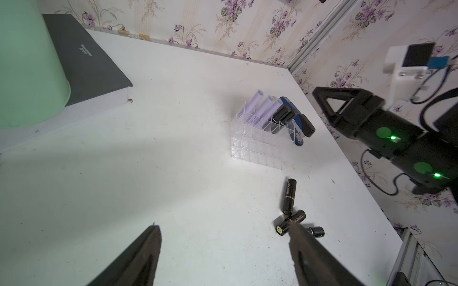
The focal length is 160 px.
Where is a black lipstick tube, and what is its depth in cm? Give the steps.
Location: (290, 192)
Edge pixels: (286, 214), (292, 178)
Apparent span = √((292 − 286)² + (214 − 178)²) = 36 px
Physical span ≈ 7.9 cm
Distance from the camera = focal length × physical span ÷ apparent span = 160 × 7.9 ÷ 36 = 35.1 cm
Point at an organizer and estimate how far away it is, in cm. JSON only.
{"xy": [261, 141], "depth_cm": 41.2}
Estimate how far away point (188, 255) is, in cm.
23.0
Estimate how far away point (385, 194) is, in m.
0.594
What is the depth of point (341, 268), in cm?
6.3
